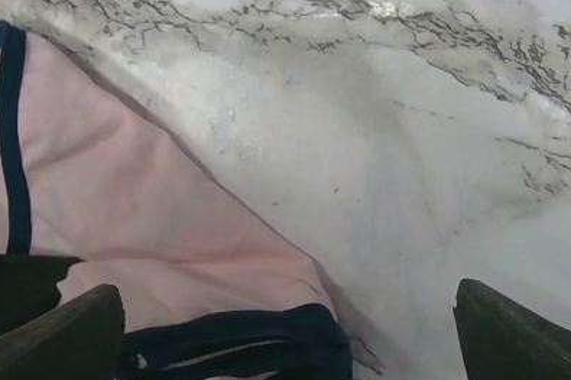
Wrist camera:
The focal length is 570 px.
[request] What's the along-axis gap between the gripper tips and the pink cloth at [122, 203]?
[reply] 6 centimeters.
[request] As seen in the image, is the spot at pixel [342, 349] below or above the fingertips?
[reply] Below.
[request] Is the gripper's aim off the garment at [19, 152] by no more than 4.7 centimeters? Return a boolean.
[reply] False
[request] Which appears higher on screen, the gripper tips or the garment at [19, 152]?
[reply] The garment at [19, 152].
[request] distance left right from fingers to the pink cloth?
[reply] 6 centimeters to the left.
